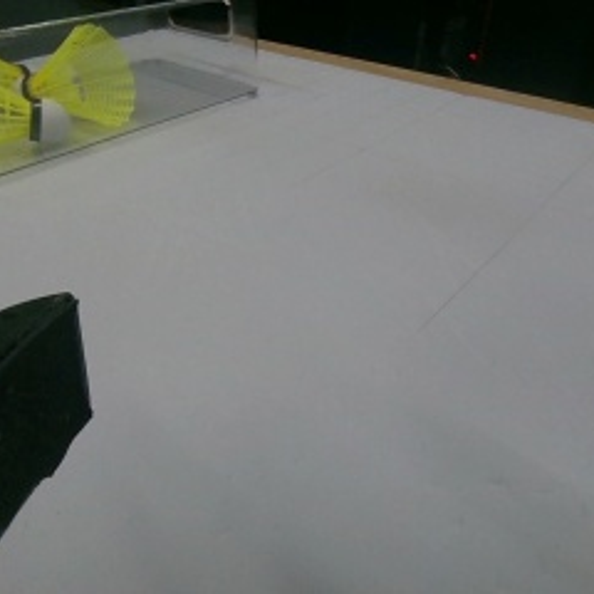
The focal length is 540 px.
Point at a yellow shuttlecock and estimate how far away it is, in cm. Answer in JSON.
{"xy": [82, 80], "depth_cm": 32.5}
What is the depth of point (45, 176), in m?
0.315
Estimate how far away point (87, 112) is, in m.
0.335
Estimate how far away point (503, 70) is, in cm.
166.0
